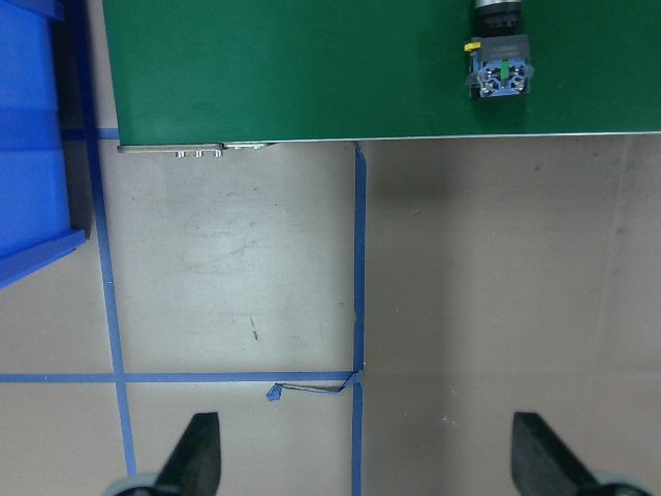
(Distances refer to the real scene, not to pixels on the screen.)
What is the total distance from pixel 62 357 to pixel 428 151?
407 millimetres

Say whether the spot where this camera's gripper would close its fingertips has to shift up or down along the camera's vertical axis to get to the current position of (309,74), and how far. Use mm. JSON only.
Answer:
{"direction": "up", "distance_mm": 184}

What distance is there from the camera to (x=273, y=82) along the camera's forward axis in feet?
1.14

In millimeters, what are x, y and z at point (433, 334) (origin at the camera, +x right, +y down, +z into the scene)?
(99, 83, 473)

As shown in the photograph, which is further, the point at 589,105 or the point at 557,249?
the point at 557,249

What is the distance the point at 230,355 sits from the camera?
477 millimetres

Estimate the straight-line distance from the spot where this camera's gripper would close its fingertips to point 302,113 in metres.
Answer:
0.25

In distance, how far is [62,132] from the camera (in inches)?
16.60

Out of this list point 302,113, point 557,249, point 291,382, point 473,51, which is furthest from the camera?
point 291,382

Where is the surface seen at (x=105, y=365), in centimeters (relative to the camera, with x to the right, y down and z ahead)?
(-22.7, 11.5, 47.7)

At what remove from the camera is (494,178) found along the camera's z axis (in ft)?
1.44

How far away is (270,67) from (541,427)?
29.6cm

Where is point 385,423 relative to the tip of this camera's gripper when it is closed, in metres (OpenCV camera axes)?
(0.042, 0.122, 0.336)

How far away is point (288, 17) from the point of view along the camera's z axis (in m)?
0.34

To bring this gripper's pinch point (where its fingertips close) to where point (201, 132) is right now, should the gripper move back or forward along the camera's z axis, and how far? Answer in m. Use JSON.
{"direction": "forward", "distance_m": 0.193}

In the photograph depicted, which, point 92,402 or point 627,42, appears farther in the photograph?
point 92,402

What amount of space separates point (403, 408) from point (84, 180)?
378 millimetres

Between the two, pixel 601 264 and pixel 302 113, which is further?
pixel 601 264

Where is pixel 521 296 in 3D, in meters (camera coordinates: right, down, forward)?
(0.182, 0.045, 0.465)

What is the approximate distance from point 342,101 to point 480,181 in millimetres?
162

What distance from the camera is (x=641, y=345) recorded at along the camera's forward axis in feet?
1.57

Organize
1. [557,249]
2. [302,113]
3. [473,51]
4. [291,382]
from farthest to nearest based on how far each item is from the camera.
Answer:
[291,382]
[557,249]
[302,113]
[473,51]

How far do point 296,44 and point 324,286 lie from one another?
21.8 centimetres

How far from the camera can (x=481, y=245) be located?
1.484 ft

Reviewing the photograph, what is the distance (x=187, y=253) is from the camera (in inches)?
17.77

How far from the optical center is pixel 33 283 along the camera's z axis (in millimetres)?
456

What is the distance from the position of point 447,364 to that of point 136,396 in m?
0.32
